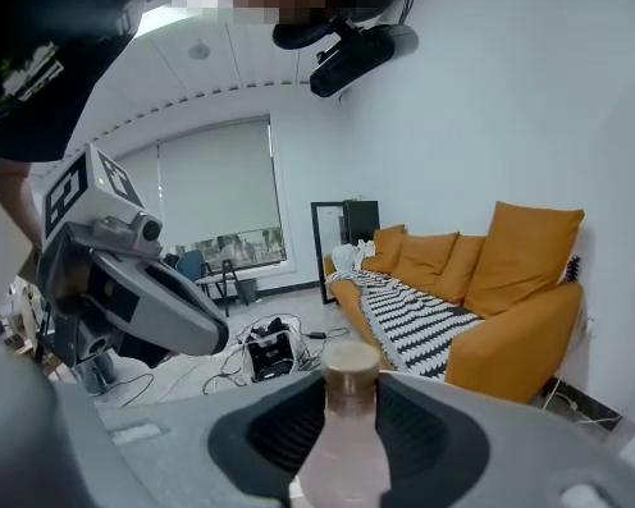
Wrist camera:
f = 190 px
So how far away from us is the tan cap seen at 350,369 in this picture? 0.3 feet.
So how far away from us is the point at 380,321 in this picture? 2.6 feet.
So how far away from us is the point at 286,128 in this picture? 9.1 feet.
So how far away from us is the point at 177,215 in this picture? 9.4 feet.
So how far away from us is the point at 292,133 in this picture? 9.2 feet.
So how far away from us is the point at 301,133 in this picture? 9.2 feet.
closest to cam between the point at 421,110 and the point at 462,266? The point at 462,266.
